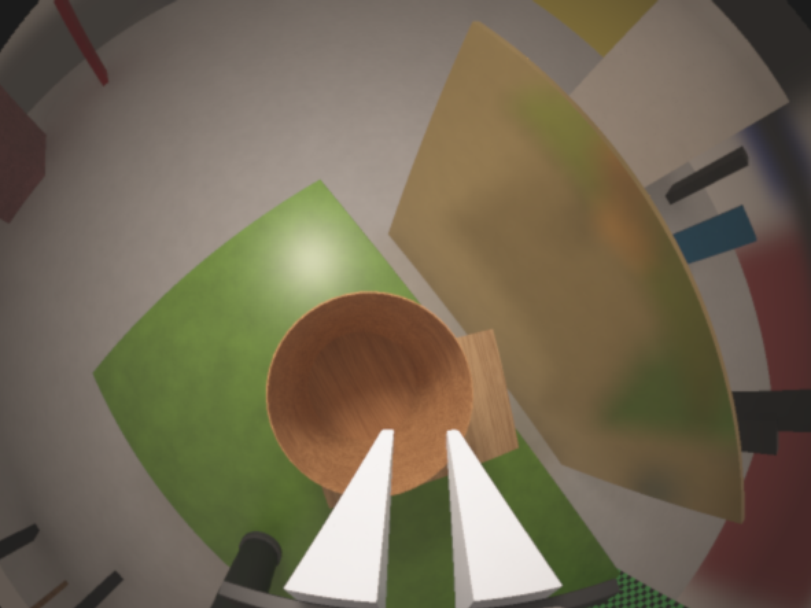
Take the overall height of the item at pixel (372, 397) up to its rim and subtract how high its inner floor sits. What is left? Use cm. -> ~21.2 centimetres
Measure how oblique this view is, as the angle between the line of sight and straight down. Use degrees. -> ~16 degrees
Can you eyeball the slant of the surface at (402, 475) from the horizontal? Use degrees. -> ~88 degrees
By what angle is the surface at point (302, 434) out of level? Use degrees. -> ~85 degrees
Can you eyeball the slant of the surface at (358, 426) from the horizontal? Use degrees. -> ~0 degrees
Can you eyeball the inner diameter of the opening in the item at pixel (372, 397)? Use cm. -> ~24.5 centimetres
